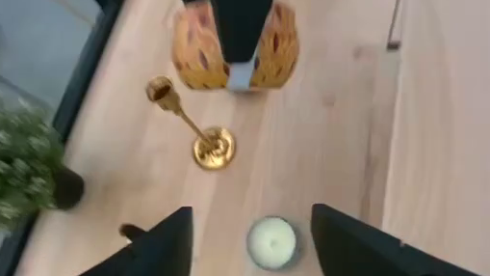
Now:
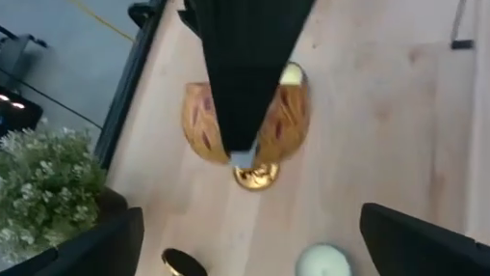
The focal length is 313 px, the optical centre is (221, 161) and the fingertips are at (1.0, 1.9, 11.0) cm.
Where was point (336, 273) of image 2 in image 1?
[283, 243]
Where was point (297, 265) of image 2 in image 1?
[249, 236]
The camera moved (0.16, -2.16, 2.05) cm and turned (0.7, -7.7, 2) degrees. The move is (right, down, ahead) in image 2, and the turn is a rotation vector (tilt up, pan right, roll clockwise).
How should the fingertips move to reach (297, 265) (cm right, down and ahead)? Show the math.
Same point in image 1: (249, 236)
Lens distortion: small
Corrected for the turn = (249, 236) rotated by (-0.7, 7.7, -2) degrees = (295, 240)
Disparity in y = 240 - 265 = -25 px
Pixels from centre = 240 - 161 = 79 px
Depth = (focal length · move down - pixels from centre · move ahead) / disparity = (313 · (-2.16) - 79 · 2.05) / (-25) = (-676.08 - 161.95) / (-25) = -838.03 / (-25) = 33.5 cm
Right of the camera ≈ 8.3 cm
Down from the camera ≈ 11.2 cm
From the fingertips = (right, down, depth) - fingertips = (8.3, 11.2, 33.5) - (1.0, 1.9, 11.0) = (7.3, 9.3, 22.5) cm
Is that point where the fingertips would close? no
